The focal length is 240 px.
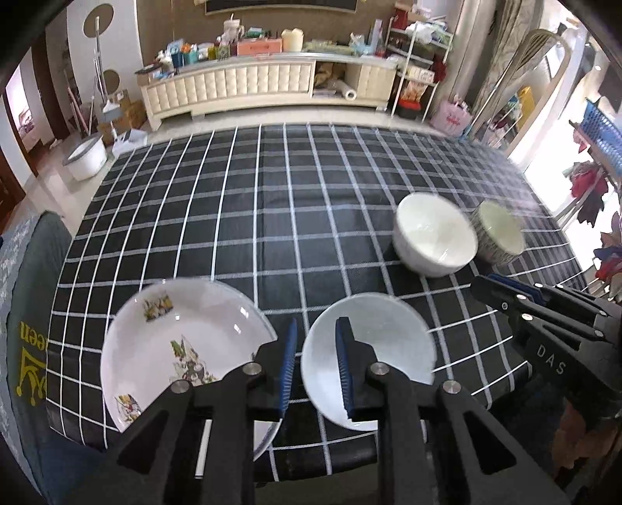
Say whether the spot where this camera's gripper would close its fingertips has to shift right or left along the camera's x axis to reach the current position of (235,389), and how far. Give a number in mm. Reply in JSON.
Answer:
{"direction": "left", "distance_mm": 24}

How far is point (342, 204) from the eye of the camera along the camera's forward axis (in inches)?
12.78

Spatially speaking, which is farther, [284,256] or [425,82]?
[425,82]

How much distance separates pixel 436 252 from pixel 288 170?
0.252m

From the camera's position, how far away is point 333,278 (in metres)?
0.263

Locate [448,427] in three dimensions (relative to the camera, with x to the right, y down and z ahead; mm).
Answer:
(38, 48, 47)

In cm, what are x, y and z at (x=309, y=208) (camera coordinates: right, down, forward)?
(-0.6, -6.9, 31.4)

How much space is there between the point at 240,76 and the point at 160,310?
148.4cm

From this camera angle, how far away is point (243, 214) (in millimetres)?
300

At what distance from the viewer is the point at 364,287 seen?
260 millimetres

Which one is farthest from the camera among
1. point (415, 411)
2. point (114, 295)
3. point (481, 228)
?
point (481, 228)

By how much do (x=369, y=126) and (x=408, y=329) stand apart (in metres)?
0.461

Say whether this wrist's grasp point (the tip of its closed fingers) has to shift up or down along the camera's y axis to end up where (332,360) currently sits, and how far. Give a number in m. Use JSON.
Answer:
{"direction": "down", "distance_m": 0.051}

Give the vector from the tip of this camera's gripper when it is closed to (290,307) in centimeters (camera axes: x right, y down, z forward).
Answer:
(-2.4, 1.4, 11.0)

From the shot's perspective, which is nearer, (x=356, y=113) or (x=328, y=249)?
(x=328, y=249)

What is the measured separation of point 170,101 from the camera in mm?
1058

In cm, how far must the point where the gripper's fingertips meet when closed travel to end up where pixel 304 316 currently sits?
10.9

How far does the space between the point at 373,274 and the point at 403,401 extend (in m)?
0.218

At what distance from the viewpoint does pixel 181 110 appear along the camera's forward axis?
3.748 ft

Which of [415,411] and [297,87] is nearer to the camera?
[415,411]

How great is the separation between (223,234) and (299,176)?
0.149 metres

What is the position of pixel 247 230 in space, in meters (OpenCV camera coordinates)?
(-0.082, -0.037, 0.287)

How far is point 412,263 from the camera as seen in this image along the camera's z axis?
247 mm

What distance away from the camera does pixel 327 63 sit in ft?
4.131

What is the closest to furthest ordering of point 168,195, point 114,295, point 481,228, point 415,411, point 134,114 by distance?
1. point 415,411
2. point 114,295
3. point 481,228
4. point 168,195
5. point 134,114

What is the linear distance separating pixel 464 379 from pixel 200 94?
5.618 ft

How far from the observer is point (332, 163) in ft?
1.228
